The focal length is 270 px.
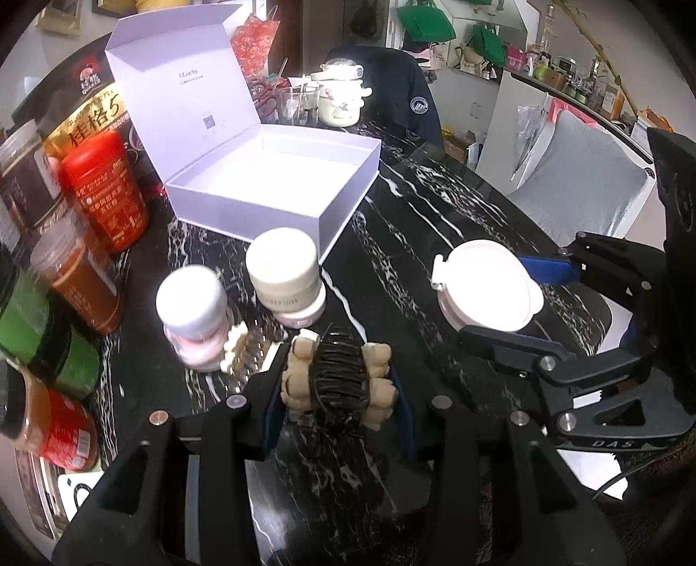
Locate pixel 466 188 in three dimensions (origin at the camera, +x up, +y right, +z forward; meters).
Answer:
(0.154, 0.218, 0.399)

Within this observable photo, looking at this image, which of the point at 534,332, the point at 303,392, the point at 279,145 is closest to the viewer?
the point at 303,392

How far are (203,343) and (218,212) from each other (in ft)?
0.55

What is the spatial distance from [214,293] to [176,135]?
0.27 metres

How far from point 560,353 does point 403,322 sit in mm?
161

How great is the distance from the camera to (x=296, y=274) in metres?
0.18

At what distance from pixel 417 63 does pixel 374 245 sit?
2.119ft

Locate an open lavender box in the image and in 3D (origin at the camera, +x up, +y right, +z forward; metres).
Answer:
(278, 186), at (0.132, -0.087, 0.363)

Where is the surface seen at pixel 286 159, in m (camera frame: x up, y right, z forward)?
(0.205, -0.090, 0.422)

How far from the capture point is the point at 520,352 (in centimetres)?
9.3

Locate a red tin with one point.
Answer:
(104, 186)

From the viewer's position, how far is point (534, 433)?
52mm

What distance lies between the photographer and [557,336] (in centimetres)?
22.4

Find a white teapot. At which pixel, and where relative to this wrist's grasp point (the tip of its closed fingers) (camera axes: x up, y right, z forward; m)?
[342, 93], offset (0.426, 0.007, 0.338)

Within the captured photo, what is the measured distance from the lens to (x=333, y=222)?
0.905ft

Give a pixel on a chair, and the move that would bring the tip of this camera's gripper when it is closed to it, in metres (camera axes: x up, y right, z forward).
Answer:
[391,100], offset (0.525, 0.146, 0.479)

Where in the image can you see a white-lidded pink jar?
[193, 314]

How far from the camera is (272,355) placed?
166mm

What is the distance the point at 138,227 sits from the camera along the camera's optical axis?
0.932 feet

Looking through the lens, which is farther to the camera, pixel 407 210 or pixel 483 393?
pixel 407 210

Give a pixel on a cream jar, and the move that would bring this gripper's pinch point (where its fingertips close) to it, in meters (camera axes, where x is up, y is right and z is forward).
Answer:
(285,276), offset (0.036, -0.036, 0.047)

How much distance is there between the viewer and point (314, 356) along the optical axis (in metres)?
0.10

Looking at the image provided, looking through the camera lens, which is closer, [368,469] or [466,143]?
[368,469]
